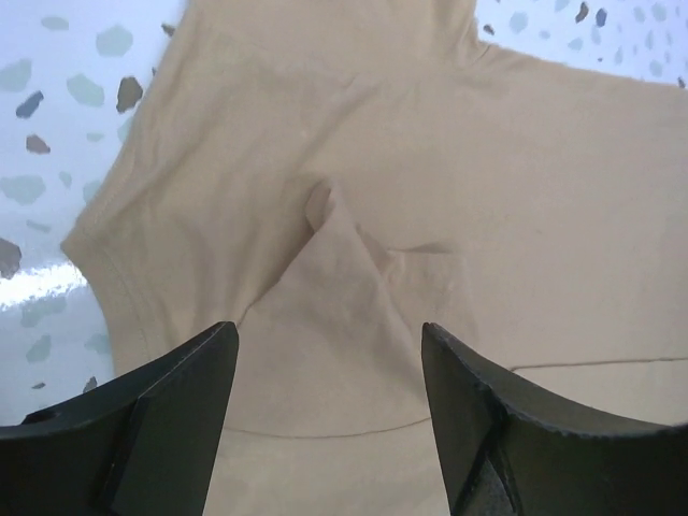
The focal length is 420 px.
1. what sideways move puts the gripper in line with the tan t-shirt at (535,172)?
(A) 6 inches to the left
(B) 6 inches to the right
(B) 6 inches to the right
